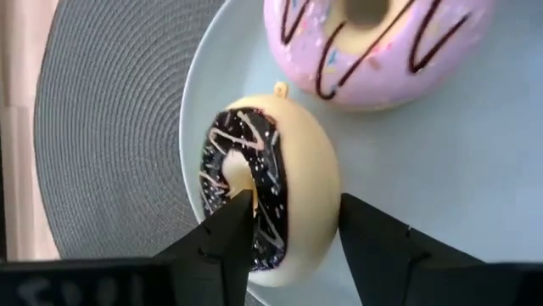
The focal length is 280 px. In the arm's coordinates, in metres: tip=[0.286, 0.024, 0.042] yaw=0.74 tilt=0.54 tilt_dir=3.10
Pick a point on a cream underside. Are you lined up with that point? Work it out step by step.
Cream underside: pixel (318, 195)
Going straight down, the gripper lands at: (299, 205)
Error right in the image ≈ 0.010 m
Error up in the image ≈ 0.005 m
Image right, in the arm's axes = (cos(yaw), sin(yaw)) = (cos(0.74), sin(0.74)) = (0.738, 0.674)
Image up, in the arm's axes = (-sin(yaw), cos(yaw)) = (-0.674, 0.738)
Move = error right × image right + error up × image up = 0.010 × (0.738, 0.674) + 0.005 × (-0.674, 0.738) = (0.004, 0.010) m
New position = tip + move = (0.286, 0.024) + (0.004, 0.010) = (0.290, 0.034) m
Length of the move = √(0.004² + 0.010²) = 0.011 m
Lined up (within 0.02 m)? 0.011 < 0.02, so yes
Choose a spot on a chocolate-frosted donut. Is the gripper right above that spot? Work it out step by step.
Chocolate-frosted donut: pixel (264, 191)
Going straight down, the gripper lands at: (299, 205)
Error right in the image ≈ -0.008 m
Error up in the image ≈ 0.007 m
Image right, in the arm's axes = (cos(yaw), sin(yaw)) = (cos(0.74), sin(0.74)) = (0.738, 0.674)
Image up, in the arm's axes = (-sin(yaw), cos(yaw)) = (-0.674, 0.738)
Move = error right × image right + error up × image up = -0.008 × (0.738, 0.674) + 0.007 × (-0.674, 0.738) = (-0.011, 0.000) m
New position = tip + move = (0.286, 0.024) + (-0.011, 0.000) = (0.275, 0.024) m
Length of the move = √((-0.011)² + 0.000²) = 0.011 m
Lined up (within 0.02 m)? 0.011 < 0.02, so yes
